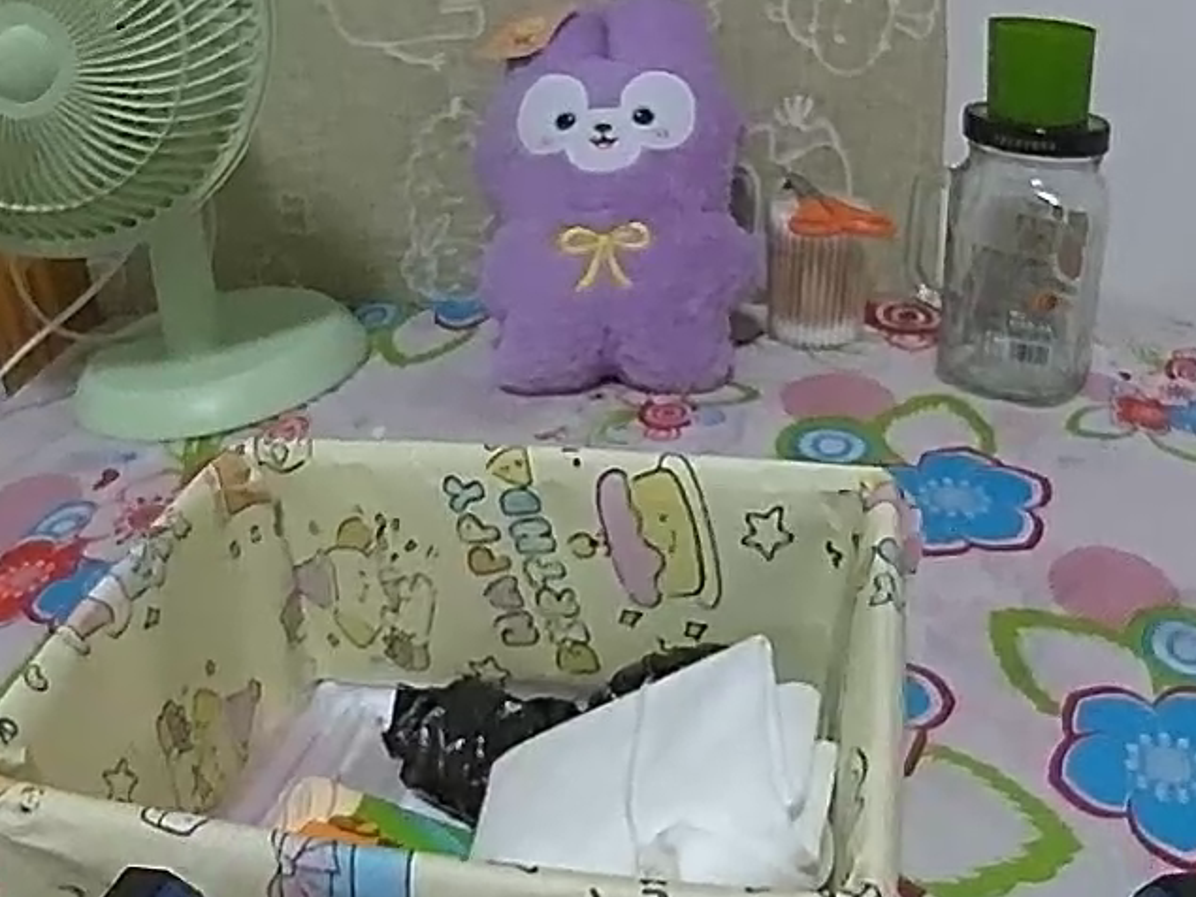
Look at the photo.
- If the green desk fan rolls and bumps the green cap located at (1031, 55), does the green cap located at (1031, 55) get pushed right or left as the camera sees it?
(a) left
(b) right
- (b)
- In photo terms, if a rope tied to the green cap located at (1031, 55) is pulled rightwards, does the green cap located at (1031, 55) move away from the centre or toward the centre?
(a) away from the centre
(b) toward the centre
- (a)
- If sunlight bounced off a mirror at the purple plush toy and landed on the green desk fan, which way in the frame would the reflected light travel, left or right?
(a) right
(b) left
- (b)
